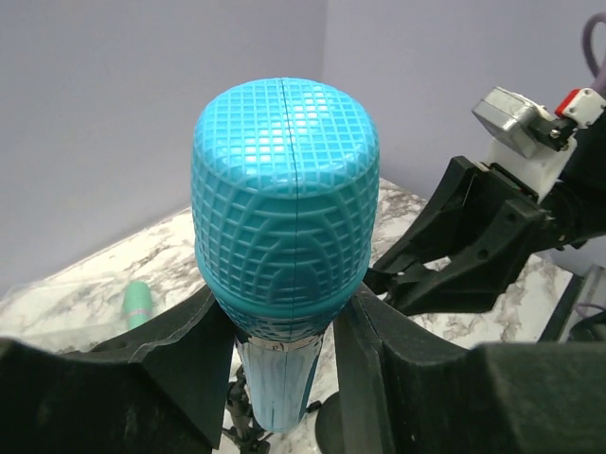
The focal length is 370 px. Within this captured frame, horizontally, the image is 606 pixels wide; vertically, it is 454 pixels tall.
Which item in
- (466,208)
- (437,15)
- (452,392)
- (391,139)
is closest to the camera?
(452,392)

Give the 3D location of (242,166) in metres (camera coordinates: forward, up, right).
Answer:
(0.065, 0.011, -0.011)

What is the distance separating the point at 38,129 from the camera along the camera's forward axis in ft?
1.845

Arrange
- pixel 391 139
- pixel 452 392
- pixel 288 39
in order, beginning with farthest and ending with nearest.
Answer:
pixel 391 139, pixel 288 39, pixel 452 392

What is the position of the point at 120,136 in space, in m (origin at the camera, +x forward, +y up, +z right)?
(0.664, 0.171, -0.334)

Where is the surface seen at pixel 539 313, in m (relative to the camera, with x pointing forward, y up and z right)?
(0.664, -0.148, 0.423)

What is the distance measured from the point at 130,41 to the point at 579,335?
80.5 cm

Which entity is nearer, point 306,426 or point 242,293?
point 242,293

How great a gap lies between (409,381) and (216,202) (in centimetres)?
4.5

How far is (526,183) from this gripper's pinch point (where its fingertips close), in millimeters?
212

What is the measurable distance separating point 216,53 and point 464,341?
701mm

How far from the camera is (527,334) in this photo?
631 mm

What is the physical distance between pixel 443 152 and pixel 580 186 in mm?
602

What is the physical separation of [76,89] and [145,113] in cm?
12.1

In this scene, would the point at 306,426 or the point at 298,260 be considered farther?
the point at 306,426

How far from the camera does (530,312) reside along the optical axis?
66.5 centimetres

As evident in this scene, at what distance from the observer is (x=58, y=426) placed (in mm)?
44

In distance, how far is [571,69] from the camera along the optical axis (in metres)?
0.629

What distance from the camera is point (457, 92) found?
772mm

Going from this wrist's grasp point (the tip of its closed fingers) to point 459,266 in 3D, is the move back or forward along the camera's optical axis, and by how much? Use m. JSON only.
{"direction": "forward", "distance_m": 0.127}

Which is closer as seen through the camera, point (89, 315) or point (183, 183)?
point (89, 315)

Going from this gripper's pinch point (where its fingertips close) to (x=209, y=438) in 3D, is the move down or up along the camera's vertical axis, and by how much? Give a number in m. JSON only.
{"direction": "down", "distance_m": 0.038}

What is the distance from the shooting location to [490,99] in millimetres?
258

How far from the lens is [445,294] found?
28.8 cm

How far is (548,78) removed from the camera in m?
0.654

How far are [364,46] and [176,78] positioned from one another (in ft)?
1.457

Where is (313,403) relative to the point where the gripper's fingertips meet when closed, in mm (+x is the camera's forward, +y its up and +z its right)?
(376, -226, 18)
